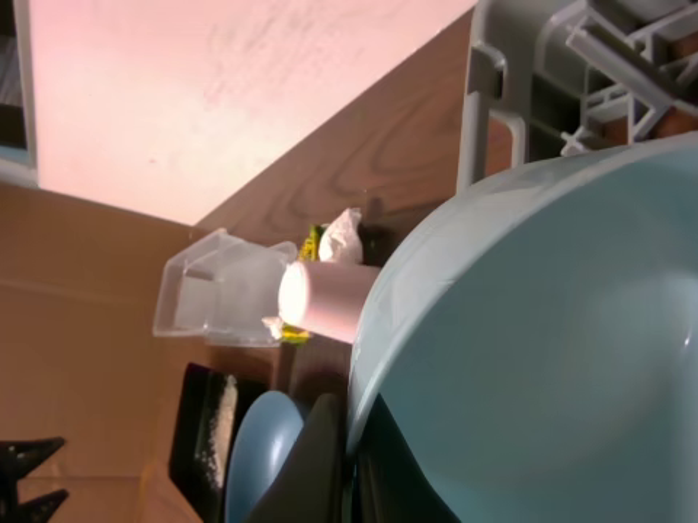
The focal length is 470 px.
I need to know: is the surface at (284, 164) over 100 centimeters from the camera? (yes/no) no
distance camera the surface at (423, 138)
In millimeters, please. approx. 441 millimeters
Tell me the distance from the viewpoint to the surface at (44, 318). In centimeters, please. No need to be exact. approx. 101 centimeters
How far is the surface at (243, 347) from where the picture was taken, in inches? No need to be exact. approx. 28 inches
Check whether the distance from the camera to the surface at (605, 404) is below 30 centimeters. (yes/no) yes
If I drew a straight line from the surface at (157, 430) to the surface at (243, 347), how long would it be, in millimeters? approx. 508 millimeters
